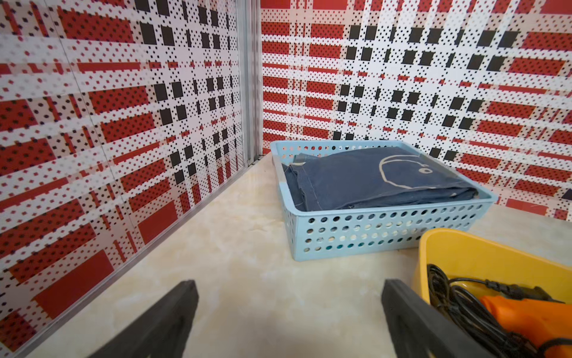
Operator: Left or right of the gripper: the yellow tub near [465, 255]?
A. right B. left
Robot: A.
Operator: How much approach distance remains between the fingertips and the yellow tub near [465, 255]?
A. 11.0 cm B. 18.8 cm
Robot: A.
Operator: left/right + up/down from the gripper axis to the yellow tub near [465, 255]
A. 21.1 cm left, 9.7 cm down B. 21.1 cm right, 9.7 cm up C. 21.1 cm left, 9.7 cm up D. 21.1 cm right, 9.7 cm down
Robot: D.
